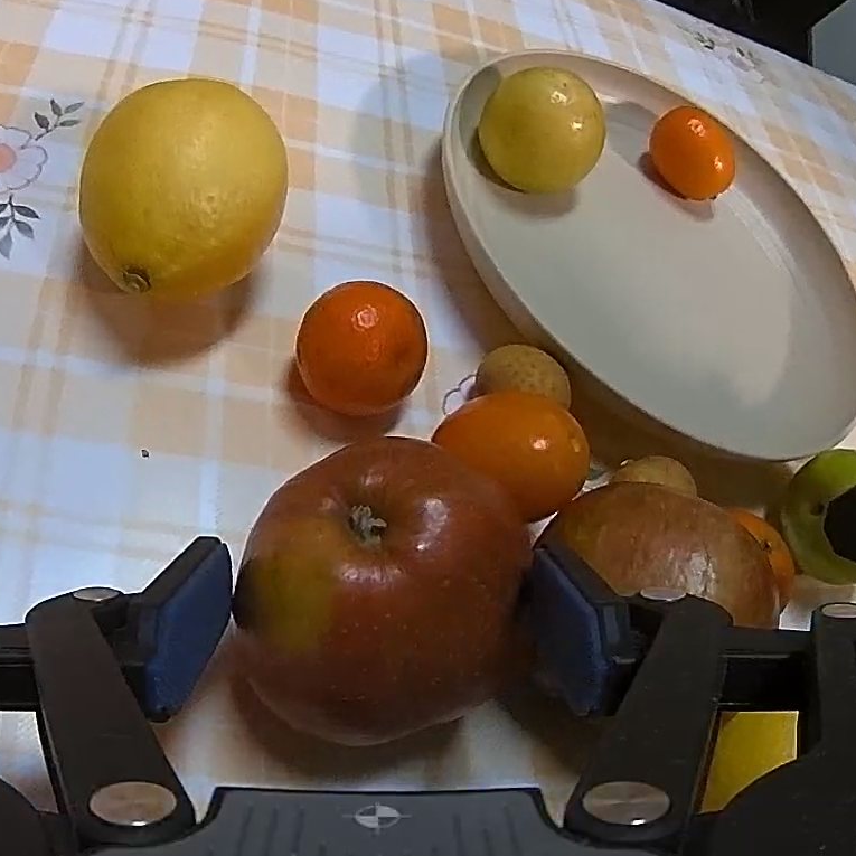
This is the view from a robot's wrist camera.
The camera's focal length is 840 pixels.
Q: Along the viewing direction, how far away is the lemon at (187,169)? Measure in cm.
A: 19.7
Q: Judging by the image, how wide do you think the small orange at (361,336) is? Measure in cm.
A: 3.4
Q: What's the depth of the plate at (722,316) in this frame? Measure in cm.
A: 31.3
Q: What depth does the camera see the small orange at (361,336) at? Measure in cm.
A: 21.1
